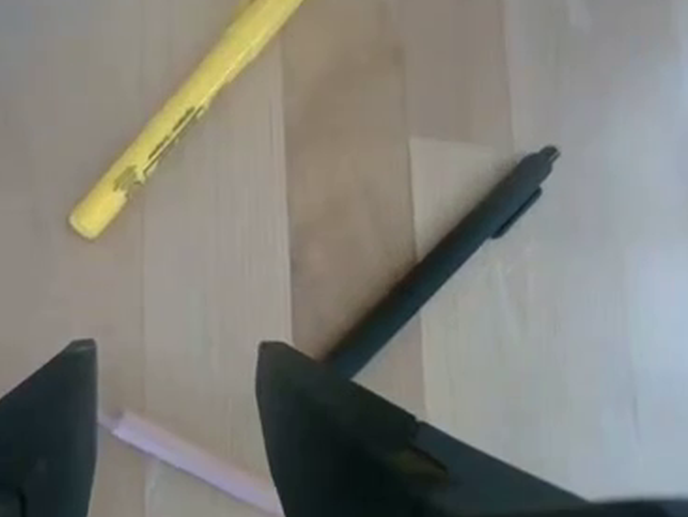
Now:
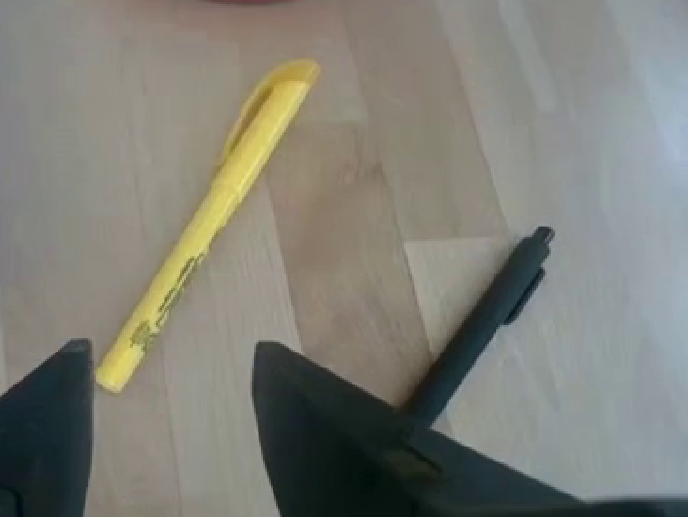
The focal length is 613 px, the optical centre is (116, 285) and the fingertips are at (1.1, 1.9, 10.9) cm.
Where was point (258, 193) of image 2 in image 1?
[271, 53]
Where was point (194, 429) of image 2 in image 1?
[167, 289]
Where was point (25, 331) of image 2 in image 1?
out of view
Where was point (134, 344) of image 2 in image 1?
[117, 189]
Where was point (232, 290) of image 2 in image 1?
[226, 149]
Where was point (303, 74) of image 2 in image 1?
out of view
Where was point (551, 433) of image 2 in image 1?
[514, 351]
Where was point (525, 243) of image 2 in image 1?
[528, 159]
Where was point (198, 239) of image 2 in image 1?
[201, 90]
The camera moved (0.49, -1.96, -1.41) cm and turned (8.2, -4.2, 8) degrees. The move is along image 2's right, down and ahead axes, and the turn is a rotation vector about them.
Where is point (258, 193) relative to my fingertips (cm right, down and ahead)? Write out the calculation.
Same point in image 1: (271, 53)
Lens distortion: small
With the camera's turn undone = (271, 53) rotated by (-8.2, 4.2, -8) degrees = (284, 124)
Disparity in y = 124 - 193 = -69 px
Pixels from centre = 124 - 285 = -161 px
Depth = (focal length × move down - pixels from centre × move ahead) / disparity = (613 × (-1.96) - (-161) × (-1.41)) / (-69) = (-1201.48 - 227.01) / (-69) = -1428.49 / (-69) = 20.7 cm
Right of the camera = (x - centre x) × depth / focal length = (258 - 116) × 20.7 / 613 = 4.8 cm
Down from the camera = (y - centre y) × depth / focal length = (193 - 285) × 20.7 / 613 = -3.1 cm
Offset = (right, down, depth) - fingertips = (4.8, -3.1, 20.7) - (1.1, 1.9, 10.9) = (3.7, -5.0, 9.8) cm
Is that point where the fingertips would close? no
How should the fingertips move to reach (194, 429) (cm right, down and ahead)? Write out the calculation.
Same point in image 1: (167, 289)
Lens distortion: small
With the camera's turn undone = (167, 289) rotated by (-8.2, 4.2, -8) degrees = (220, 367)
Disparity in y = 367 - 429 = -62 px
Pixels from centre = 367 - 285 = 82 px
Depth = (focal length × move down - pixels from centre × move ahead) / disparity = (613 × (-1.96) - 82 × (-1.41)) / (-62) = (-1201.48 - (-115.62)) / (-62) = -1085.86 / (-62) = 17.5 cm
Right of the camera = (x - centre x) × depth / focal length = (194 - 116) × 17.5 / 613 = 2.2 cm
Down from the camera = (y - centre y) × depth / focal length = (429 - 285) × 17.5 / 613 = 4.1 cm
Offset = (right, down, depth) - fingertips = (2.2, 4.1, 17.5) - (1.1, 1.9, 10.9) = (1.1, 2.2, 6.6) cm
Is that point where the fingertips would close? no
